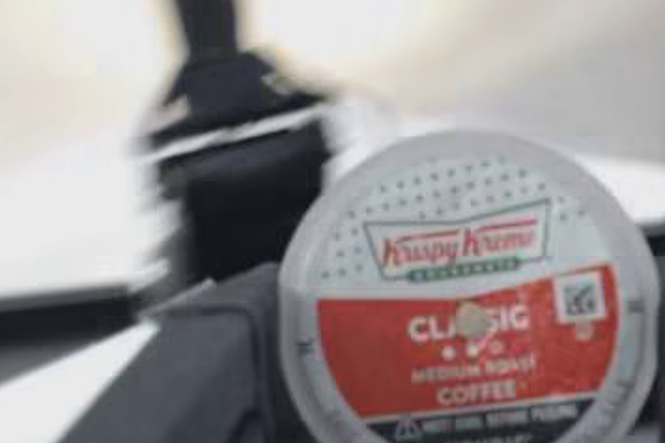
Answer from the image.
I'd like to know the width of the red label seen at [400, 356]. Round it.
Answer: 1 centimeter
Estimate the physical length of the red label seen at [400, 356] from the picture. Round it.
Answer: 3 centimeters
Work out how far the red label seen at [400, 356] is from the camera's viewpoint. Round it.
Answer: 12 centimeters
